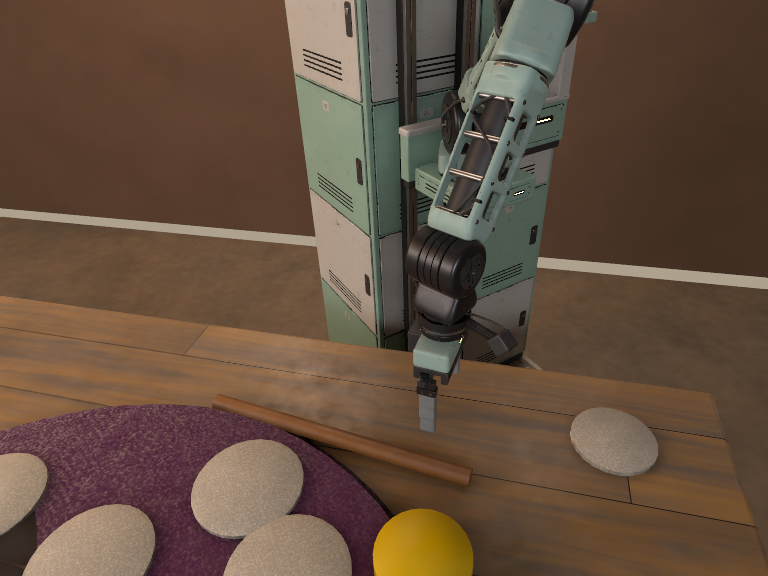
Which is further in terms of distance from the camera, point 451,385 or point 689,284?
point 689,284

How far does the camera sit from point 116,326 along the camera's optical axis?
3.472 feet

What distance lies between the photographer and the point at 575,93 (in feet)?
7.12

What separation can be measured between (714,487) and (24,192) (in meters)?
3.79

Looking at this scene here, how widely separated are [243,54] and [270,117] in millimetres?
298

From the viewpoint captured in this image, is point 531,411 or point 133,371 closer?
point 531,411

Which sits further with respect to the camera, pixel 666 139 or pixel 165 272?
pixel 165 272

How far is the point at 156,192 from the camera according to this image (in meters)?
3.00

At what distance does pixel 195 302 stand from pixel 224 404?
1707 millimetres

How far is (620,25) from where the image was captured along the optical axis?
6.562ft

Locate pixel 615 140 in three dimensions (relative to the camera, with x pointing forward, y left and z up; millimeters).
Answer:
(2234, -981, 625)

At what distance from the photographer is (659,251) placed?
245.8cm

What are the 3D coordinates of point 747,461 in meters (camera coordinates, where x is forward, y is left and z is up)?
(1.606, -1.108, -0.529)

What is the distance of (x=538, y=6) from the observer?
22.87 inches

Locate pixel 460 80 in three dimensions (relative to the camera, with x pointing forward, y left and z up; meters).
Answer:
(1.099, -0.160, 0.433)

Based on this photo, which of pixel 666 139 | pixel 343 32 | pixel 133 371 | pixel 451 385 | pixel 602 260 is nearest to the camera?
pixel 451 385

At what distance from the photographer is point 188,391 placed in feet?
2.95

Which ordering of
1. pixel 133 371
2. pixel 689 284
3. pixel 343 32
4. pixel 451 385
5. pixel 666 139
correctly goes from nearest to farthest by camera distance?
pixel 451 385 → pixel 133 371 → pixel 343 32 → pixel 666 139 → pixel 689 284

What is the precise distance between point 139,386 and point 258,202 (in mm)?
2070

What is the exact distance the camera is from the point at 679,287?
2366 millimetres

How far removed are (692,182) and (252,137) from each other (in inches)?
80.48

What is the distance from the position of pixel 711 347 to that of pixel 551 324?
594mm

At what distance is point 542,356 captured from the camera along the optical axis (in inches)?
79.91
